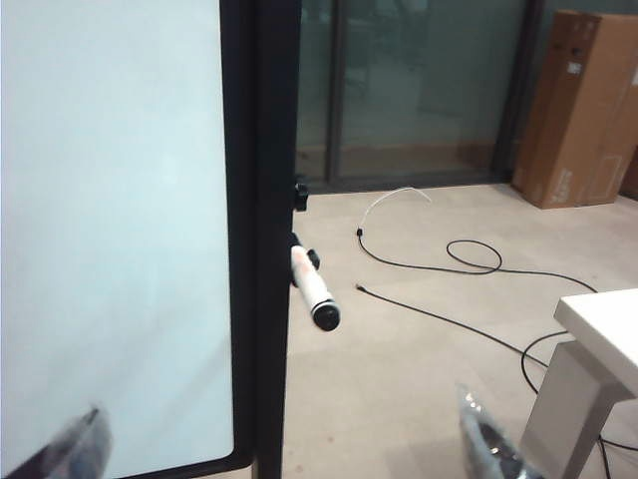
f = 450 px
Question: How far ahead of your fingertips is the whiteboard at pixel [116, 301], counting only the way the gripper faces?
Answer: 5.7 inches in the pointing direction.

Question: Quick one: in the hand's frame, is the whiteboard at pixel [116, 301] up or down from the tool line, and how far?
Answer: Go 3.6 inches down.

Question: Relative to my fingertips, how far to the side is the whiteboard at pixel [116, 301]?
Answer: Estimate: 4.6 inches to the left.

